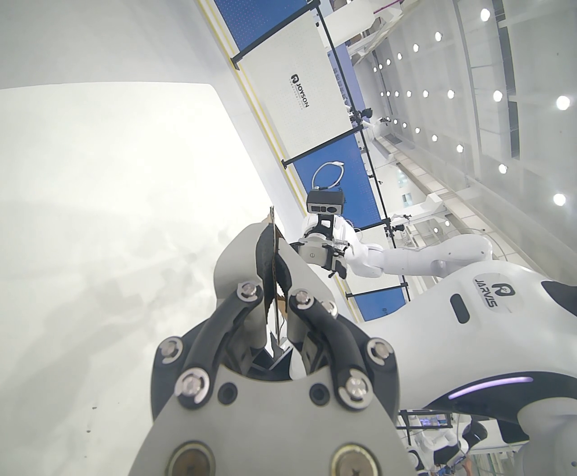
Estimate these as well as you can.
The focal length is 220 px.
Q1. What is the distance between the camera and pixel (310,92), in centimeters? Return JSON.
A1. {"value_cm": 264.4}

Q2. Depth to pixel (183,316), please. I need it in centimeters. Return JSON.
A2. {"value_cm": 36.3}

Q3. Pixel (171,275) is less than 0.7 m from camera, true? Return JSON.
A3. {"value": true}

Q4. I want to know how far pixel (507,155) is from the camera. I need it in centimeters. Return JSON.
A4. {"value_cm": 387.8}

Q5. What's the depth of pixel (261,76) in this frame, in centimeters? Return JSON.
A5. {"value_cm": 269.9}

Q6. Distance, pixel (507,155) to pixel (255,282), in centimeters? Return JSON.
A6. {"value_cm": 617.5}

